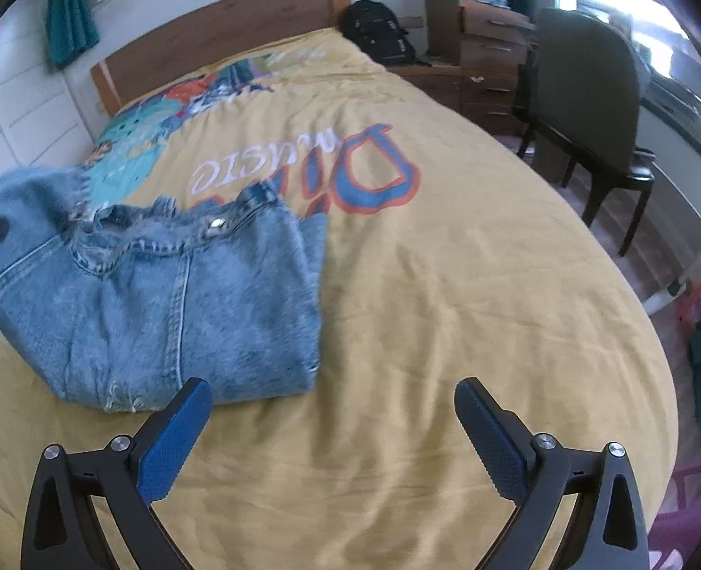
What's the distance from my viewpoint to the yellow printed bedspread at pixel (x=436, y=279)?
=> 25.1 cm
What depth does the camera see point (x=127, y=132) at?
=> 85.8 cm
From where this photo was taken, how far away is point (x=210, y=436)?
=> 18.6 cm
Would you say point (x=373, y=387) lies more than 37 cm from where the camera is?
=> No
